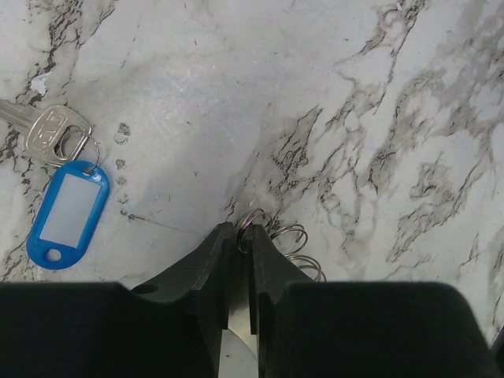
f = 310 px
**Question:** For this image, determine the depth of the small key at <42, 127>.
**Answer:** 12.6 cm.

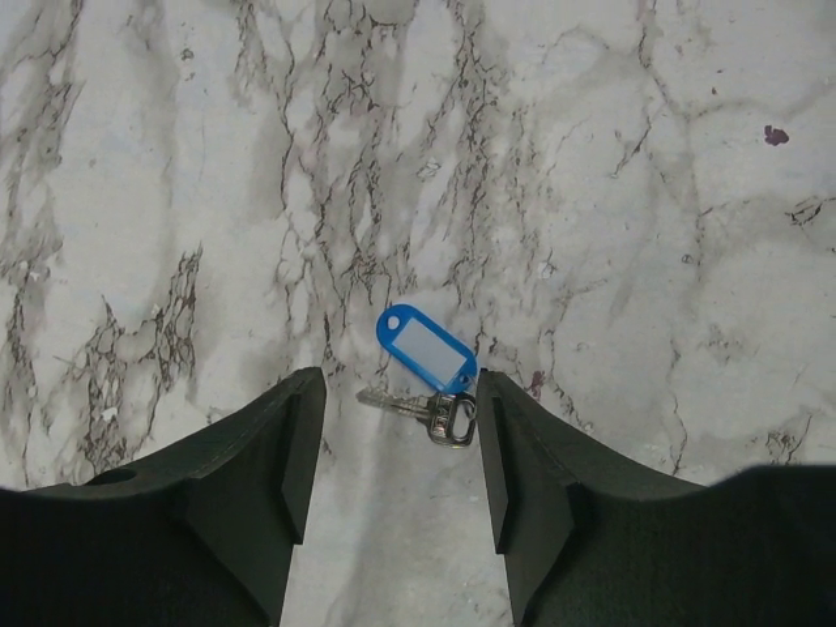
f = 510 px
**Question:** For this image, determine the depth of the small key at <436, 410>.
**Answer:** 21.6 cm.

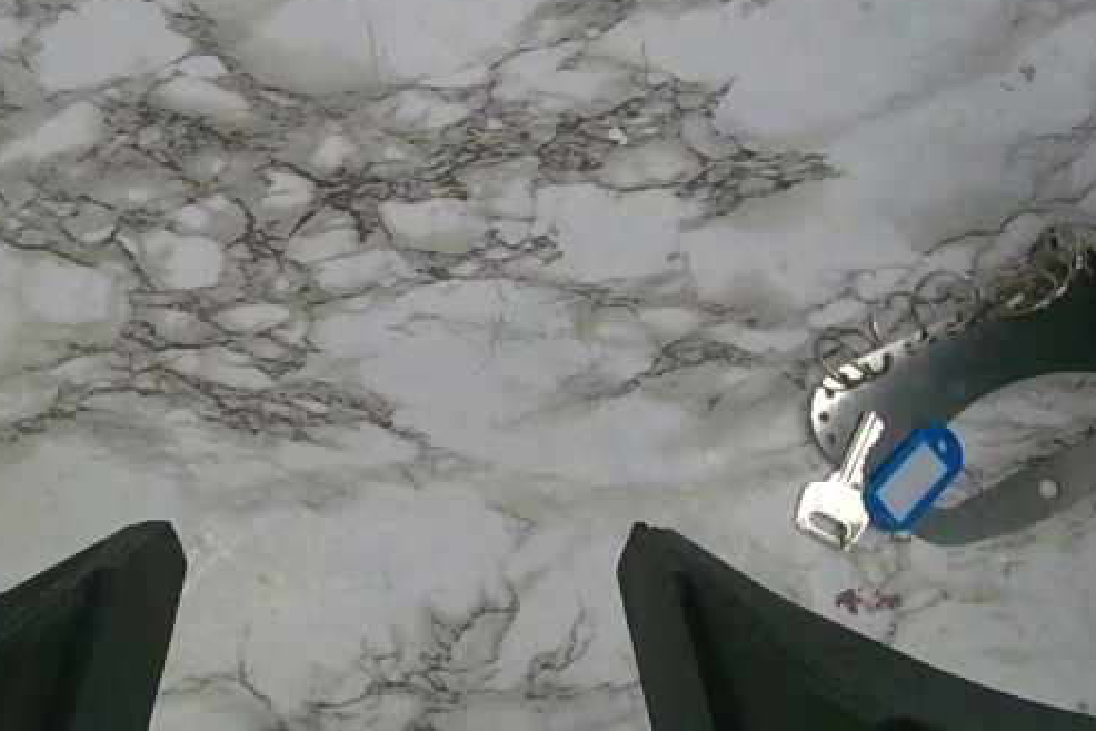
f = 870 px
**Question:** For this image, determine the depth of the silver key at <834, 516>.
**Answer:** 31.6 cm.

